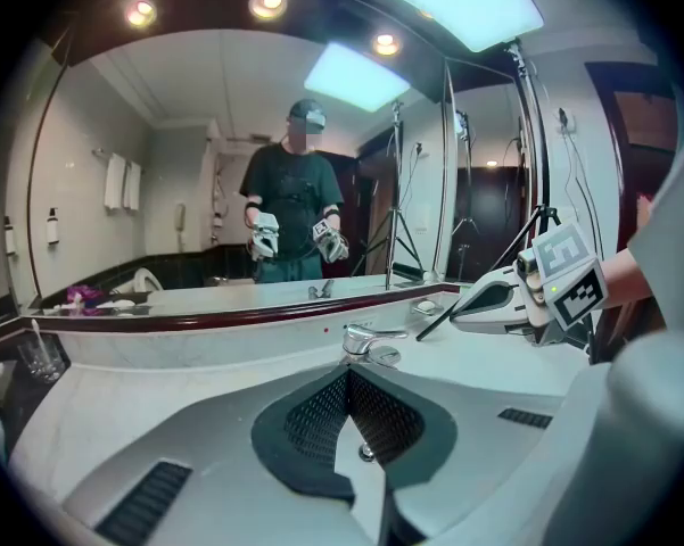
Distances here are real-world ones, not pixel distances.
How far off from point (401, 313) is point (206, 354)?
1.727ft

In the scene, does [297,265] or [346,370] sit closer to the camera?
[346,370]

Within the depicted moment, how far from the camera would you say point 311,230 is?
911mm

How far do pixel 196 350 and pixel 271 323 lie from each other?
176 millimetres

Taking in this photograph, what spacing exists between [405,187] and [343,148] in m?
1.091

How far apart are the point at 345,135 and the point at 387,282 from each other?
1818mm

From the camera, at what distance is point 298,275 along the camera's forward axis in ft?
3.127

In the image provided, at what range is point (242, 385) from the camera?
275 millimetres

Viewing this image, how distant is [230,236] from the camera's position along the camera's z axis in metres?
1.851

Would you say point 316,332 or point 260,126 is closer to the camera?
point 316,332

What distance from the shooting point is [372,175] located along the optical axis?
1.725m

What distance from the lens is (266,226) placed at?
23.98 inches

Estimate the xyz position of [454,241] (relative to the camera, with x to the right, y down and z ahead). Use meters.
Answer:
(0.613, -0.174, 0.826)

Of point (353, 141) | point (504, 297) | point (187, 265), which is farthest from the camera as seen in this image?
point (353, 141)

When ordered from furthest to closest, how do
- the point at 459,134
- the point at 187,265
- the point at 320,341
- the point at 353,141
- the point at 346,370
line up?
the point at 353,141
the point at 187,265
the point at 459,134
the point at 320,341
the point at 346,370

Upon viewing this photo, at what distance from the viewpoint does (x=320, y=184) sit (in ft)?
2.896

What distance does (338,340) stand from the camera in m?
0.430

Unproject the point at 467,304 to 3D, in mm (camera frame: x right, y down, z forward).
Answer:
(175, 43, 205)

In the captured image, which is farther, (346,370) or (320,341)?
(320,341)

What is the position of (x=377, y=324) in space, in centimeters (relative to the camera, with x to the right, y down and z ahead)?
(10.2, 15.1, 48.0)

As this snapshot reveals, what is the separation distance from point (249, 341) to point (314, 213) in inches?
29.80

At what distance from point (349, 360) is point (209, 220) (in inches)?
79.62

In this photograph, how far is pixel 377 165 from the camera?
1.660 meters
